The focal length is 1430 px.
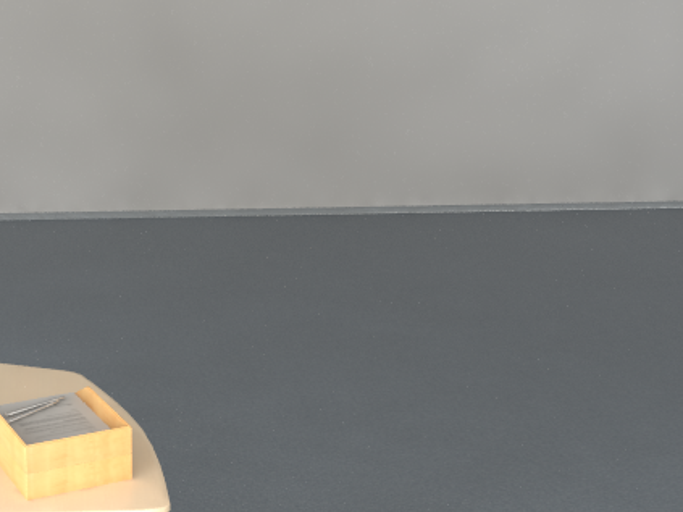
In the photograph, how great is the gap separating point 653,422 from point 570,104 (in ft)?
9.13

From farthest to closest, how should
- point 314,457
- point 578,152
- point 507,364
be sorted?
point 578,152, point 507,364, point 314,457

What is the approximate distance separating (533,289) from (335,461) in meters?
2.00

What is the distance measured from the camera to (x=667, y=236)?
730 centimetres

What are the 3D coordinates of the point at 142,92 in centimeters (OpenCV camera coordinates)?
(-99, -82, 712)

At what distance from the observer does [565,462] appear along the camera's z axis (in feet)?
15.7

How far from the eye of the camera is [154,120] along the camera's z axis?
717 centimetres

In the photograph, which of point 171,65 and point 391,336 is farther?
point 171,65

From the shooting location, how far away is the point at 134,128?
23.5ft

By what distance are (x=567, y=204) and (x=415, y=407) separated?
2841mm

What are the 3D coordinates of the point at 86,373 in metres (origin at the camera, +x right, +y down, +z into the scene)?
(-0.95, 0.44, 5.29)

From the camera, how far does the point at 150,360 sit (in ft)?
17.8

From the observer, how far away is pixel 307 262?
668cm

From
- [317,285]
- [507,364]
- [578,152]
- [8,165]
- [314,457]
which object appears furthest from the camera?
[578,152]

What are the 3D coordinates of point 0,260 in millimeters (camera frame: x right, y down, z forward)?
(-1577, 26, 6523)

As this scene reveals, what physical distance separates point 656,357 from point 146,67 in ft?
9.46

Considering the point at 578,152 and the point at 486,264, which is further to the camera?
the point at 578,152

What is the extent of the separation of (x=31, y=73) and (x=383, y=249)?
194 cm

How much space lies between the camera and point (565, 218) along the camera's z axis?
7538 millimetres

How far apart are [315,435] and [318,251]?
2.07 m

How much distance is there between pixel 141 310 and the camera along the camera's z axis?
19.6 feet

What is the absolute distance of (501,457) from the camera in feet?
15.7

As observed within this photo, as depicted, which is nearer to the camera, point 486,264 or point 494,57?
point 486,264
